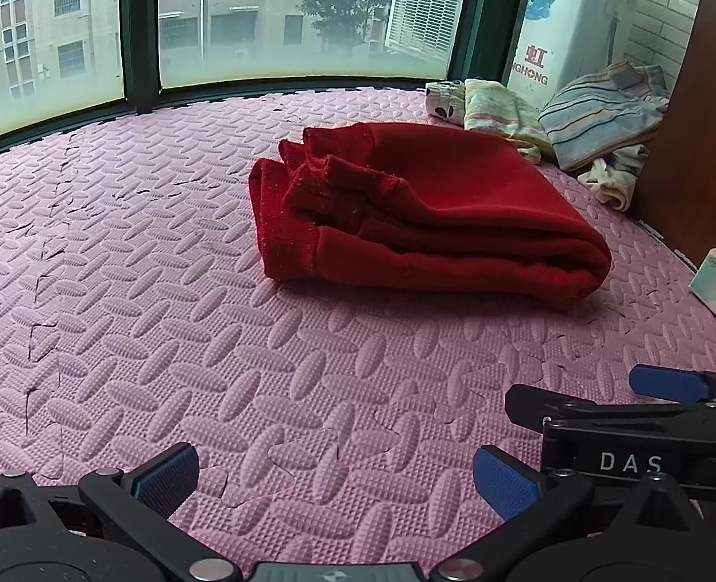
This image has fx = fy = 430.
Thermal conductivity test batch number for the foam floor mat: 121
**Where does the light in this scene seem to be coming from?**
Daylight through the windows

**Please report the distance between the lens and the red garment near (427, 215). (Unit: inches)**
10.2 inches

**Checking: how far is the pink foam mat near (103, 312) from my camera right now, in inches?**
9.3 inches

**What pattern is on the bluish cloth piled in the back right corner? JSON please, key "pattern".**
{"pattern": "stripes"}

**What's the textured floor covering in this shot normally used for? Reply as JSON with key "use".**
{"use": "cushioning and protecting the floor"}

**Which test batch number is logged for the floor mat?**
Batch 121

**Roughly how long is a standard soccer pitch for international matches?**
It's about 100 to 110 metres long.

